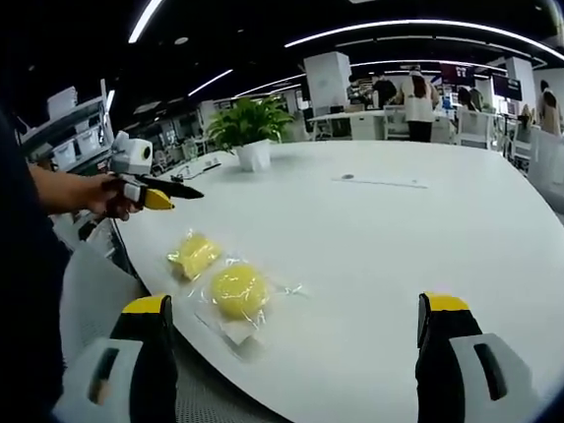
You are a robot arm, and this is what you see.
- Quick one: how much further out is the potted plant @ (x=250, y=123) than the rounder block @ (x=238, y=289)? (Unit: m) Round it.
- Close to 0.52m.
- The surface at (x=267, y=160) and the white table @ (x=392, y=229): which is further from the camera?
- It's the surface at (x=267, y=160).
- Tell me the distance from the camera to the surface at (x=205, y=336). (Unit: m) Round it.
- Around 0.24m.
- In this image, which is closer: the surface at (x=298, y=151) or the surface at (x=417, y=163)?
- The surface at (x=417, y=163) is closer to the camera.
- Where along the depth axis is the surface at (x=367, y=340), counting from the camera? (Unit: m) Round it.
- The camera is 0.19m from the surface at (x=367, y=340).
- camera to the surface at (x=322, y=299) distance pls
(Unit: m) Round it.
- It's roughly 0.26m from the lens.
